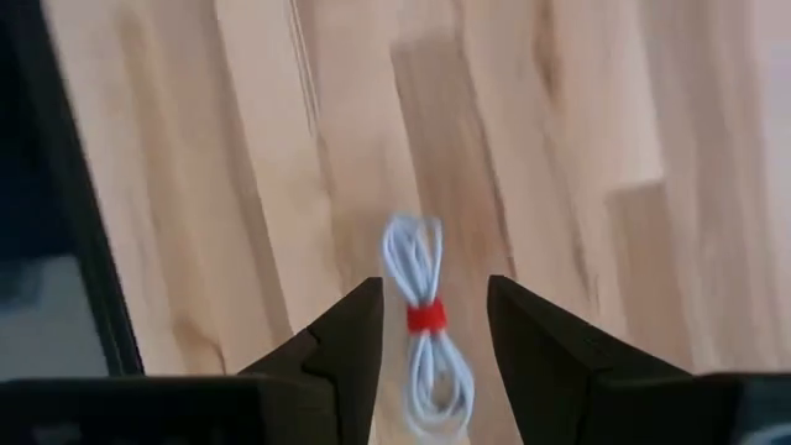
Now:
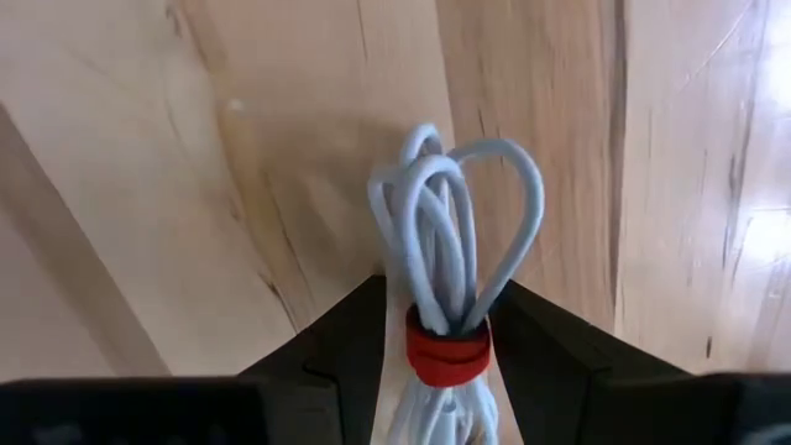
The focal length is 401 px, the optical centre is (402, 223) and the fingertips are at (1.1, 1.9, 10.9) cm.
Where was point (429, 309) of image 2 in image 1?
[407, 296]
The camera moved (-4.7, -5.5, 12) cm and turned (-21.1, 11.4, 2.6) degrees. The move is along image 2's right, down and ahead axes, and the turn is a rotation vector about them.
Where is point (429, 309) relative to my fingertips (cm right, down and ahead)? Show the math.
Same point in image 1: (407, 296)
Lens distortion: small
Without the rotation = (407, 296) rotated by (21.1, -11.4, -2.6) degrees = (325, 148)
Parallax in y = 148 - 309 = -161 px
Pixels from centre = 148 - 223 = -75 px
Depth = (focal length · move down - pixels from centre · move ahead) / parallax = (401 · (-5.5) - (-75) · 12) / (-161) = (-2205.5 - (-900)) / (-161) = -1305.5 / (-161) = 8.1 cm
Right of the camera = (x - centre x) · depth / focal length = (429 - 402) · 8.1 / 401 = 0.5 cm
Down from the camera = (y - centre y) · depth / focal length = (309 - 223) · 8.1 / 401 = 1.7 cm
From the fingertips = (right, down, depth) - fingertips = (0.5, 1.7, 8.1) - (1.1, 1.9, 10.9) = (-0.6, -0.2, -2.8) cm
If I closed now, would that point be between the fingertips? maybe
